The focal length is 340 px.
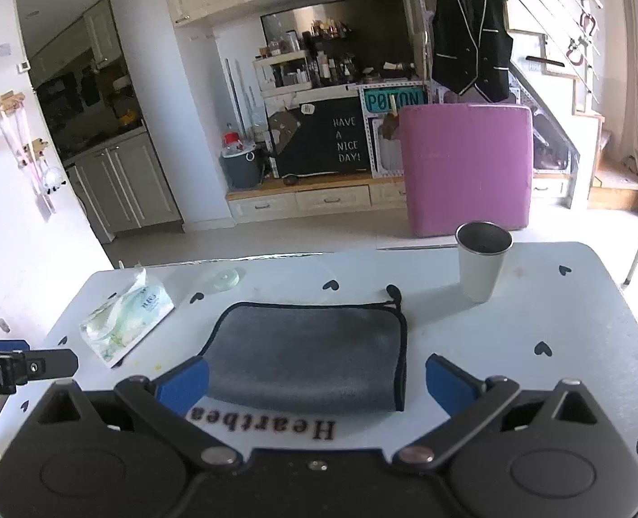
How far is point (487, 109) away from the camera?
4.859 feet

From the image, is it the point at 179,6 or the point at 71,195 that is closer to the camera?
the point at 71,195

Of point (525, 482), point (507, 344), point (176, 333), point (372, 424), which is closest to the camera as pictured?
point (525, 482)

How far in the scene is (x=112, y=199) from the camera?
246.0 centimetres

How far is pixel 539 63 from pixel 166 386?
219.8 cm

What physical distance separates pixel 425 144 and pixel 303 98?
31.63 inches

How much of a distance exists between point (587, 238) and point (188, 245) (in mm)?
2761

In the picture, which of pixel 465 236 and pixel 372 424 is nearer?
pixel 372 424

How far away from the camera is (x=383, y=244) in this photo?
191.7cm

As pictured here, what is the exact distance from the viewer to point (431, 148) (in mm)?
1636

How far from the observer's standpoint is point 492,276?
43.4 cm

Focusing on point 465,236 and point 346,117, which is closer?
point 465,236

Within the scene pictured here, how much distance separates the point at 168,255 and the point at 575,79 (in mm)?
3025

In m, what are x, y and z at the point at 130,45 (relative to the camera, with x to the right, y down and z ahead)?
(-1.248, -1.444, 1.642)

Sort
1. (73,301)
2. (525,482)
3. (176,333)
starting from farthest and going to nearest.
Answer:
(73,301), (176,333), (525,482)

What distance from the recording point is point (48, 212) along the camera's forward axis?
0.969 meters

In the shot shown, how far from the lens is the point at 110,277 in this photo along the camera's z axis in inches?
29.50

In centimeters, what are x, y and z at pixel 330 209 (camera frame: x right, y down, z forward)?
(7.5, -33.0, 223.8)

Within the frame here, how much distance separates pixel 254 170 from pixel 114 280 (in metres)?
1.683

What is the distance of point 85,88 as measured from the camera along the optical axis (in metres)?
2.279

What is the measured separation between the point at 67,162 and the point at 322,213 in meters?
2.320

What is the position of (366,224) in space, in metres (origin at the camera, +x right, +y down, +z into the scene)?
(0.304, -0.222, 2.121)

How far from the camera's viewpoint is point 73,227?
1099mm
